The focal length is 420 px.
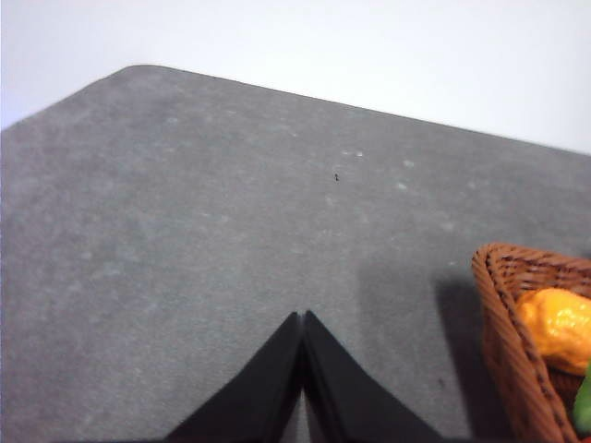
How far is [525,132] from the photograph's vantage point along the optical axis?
737mm

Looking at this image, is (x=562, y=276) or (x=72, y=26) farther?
(x=72, y=26)

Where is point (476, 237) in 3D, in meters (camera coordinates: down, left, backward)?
(0.017, -0.174, -0.432)

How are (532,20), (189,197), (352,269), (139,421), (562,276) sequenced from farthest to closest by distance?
(532,20) → (189,197) → (352,269) → (562,276) → (139,421)

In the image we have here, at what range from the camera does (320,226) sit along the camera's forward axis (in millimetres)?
395

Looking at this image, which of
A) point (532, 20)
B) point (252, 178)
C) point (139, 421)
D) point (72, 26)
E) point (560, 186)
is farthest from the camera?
point (72, 26)

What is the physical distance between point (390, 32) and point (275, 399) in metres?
0.684

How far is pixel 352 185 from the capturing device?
479mm

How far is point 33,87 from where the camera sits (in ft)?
2.440

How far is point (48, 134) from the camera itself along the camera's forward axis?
1.441ft

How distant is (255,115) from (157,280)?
14.38 inches

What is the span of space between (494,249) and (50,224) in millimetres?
329

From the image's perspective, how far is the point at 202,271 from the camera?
314mm

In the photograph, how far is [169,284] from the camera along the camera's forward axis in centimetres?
29.6

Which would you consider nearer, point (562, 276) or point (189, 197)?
point (562, 276)

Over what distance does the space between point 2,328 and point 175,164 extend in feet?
0.771

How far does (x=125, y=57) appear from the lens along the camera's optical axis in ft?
2.329

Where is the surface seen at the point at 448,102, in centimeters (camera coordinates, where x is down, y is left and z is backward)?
(-20.1, -24.0, -71.8)

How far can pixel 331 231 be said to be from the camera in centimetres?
39.2

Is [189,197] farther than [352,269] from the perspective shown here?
Yes

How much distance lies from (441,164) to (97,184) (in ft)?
1.405

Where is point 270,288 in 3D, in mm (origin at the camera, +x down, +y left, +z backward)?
(50, 28, -313)

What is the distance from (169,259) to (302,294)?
0.104m
